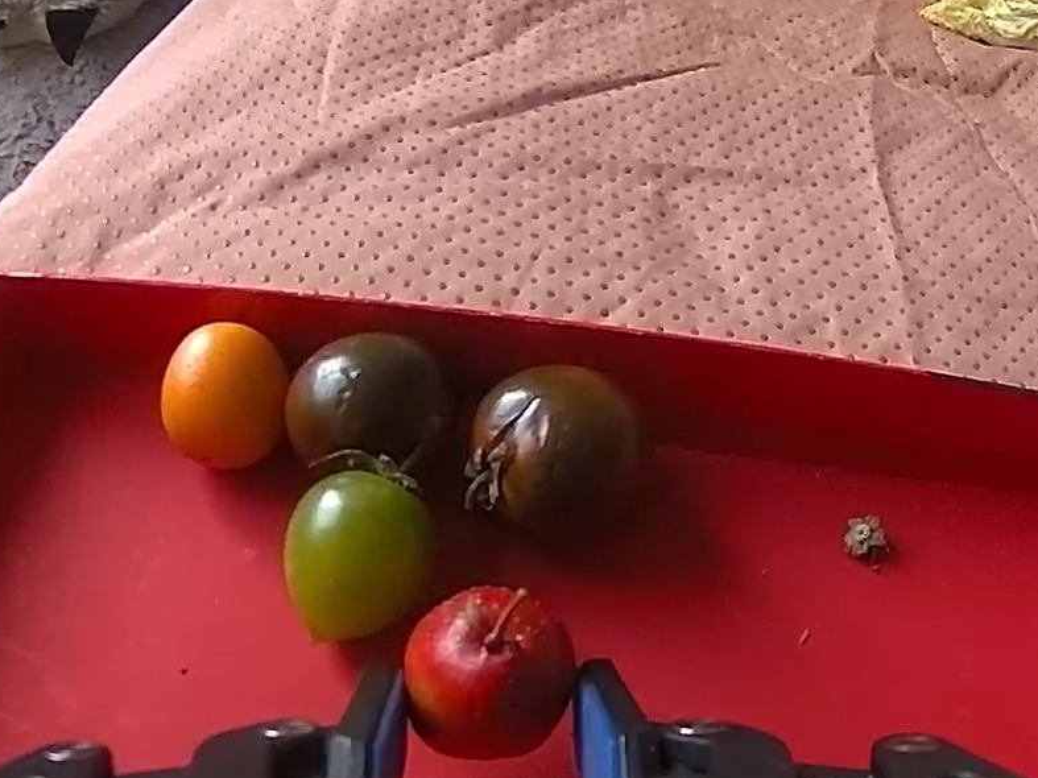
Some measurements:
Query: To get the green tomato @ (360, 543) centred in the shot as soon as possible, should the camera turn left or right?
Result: left
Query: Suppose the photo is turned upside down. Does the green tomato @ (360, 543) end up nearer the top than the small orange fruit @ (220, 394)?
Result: yes
